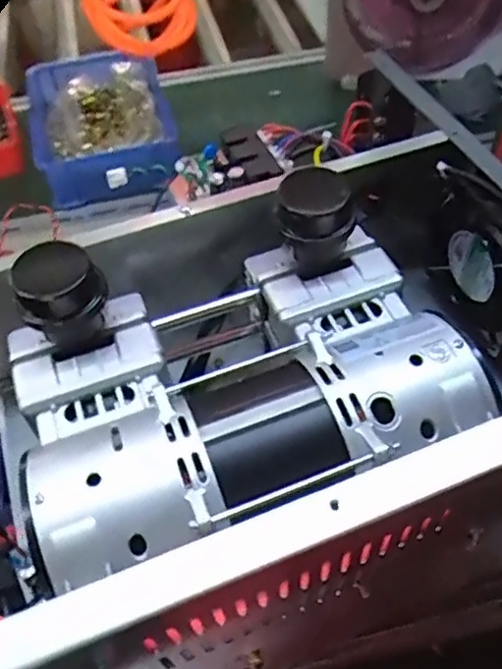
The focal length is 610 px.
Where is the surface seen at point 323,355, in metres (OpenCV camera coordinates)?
(0.049, 0.014, 0.408)

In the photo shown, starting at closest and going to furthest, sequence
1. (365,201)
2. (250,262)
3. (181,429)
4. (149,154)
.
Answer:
(181,429) → (250,262) → (365,201) → (149,154)

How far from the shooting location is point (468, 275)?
0.524 m

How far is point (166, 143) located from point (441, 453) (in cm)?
76.4

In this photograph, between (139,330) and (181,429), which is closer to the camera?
(181,429)

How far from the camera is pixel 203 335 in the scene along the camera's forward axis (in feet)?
1.748

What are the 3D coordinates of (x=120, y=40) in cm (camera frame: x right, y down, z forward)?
(-13.5, -30.4, 63.4)

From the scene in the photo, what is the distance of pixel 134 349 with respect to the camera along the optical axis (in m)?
0.428

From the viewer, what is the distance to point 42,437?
0.405m

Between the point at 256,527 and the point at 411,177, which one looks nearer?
the point at 256,527

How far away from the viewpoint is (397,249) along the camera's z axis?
2.018ft

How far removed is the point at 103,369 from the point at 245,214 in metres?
0.197

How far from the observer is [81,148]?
0.976m

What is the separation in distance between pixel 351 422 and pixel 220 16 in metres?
2.246

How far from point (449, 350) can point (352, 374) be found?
0.067 metres

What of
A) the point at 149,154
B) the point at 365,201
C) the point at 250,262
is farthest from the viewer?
the point at 149,154

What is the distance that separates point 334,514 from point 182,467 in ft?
0.309

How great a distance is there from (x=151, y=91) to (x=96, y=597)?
3.034 feet

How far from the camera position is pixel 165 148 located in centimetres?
95.8

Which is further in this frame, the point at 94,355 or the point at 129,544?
the point at 94,355

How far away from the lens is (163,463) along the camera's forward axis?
36.0 centimetres

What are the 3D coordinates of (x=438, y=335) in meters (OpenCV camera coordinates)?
(0.126, 0.001, 0.408)

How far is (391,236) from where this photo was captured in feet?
1.998
